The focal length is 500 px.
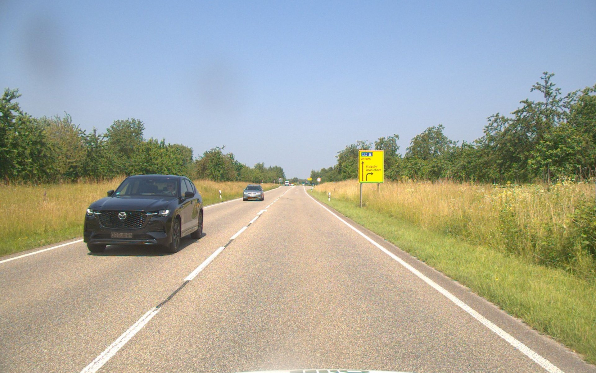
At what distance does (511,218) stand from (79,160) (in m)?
48.8

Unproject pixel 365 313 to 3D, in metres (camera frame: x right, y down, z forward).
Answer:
(0.75, 1.48, 5.99)

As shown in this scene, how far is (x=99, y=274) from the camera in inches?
332

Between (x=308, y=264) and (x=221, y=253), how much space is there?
7.50 feet

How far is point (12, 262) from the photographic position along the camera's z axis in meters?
9.57

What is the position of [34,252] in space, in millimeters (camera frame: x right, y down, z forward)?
(-5865, 1442, 10968)

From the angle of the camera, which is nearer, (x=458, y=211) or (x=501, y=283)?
(x=501, y=283)

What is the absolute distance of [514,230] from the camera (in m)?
10.9

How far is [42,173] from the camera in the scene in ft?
144

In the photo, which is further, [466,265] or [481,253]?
[481,253]

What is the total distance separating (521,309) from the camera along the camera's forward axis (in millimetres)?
6157

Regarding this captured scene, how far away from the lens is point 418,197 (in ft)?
73.5

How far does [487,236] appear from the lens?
12405 millimetres

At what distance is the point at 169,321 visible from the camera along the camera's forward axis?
5.65 meters

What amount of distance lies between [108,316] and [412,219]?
15.8 metres

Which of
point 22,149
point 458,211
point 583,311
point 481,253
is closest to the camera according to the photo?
point 583,311

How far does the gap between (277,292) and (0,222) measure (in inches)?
429

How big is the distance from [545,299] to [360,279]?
291 centimetres

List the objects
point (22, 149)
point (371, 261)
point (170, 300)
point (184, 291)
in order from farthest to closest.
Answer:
1. point (22, 149)
2. point (371, 261)
3. point (184, 291)
4. point (170, 300)

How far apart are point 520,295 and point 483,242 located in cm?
618

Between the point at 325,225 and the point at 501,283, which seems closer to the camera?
the point at 501,283

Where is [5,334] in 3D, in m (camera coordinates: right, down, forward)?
(-3.05, 1.48, 5.14)

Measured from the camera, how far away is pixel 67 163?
51.0 m
